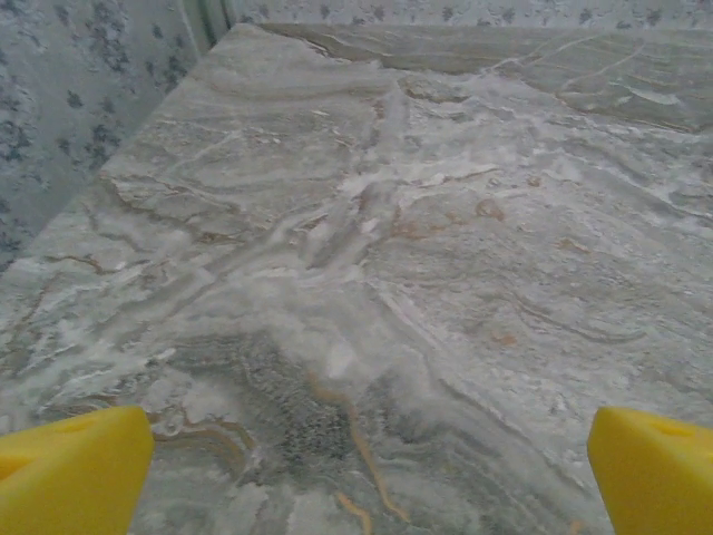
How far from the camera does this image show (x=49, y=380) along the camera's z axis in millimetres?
174

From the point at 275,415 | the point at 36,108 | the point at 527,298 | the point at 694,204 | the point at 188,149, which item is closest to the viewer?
the point at 275,415

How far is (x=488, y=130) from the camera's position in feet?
0.862

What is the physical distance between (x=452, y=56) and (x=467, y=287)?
0.712 ft

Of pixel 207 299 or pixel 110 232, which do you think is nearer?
pixel 207 299

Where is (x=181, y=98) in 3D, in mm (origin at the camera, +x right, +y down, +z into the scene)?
(-124, -121, 311)

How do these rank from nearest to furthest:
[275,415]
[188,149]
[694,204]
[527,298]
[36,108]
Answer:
[275,415], [527,298], [694,204], [188,149], [36,108]

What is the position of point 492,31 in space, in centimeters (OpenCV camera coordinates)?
(11.2, -19.0, 34.9)

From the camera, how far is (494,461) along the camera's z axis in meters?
0.144

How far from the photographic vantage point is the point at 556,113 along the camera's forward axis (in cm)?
27.0

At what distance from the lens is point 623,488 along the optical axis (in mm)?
81

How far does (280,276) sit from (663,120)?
24.5 centimetres

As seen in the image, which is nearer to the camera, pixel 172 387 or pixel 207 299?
pixel 172 387

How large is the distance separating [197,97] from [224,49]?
7.6cm

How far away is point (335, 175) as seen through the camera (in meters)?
0.244

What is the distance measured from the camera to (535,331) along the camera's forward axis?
174 mm

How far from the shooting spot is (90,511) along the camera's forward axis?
0.074 meters

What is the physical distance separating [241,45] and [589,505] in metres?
0.385

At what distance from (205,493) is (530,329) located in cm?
13.4

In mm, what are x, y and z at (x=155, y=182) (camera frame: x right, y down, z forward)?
(-115, -49, 252)

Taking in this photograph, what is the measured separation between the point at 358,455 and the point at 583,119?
0.237 metres

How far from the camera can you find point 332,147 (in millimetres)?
262

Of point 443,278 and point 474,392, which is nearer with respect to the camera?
point 474,392
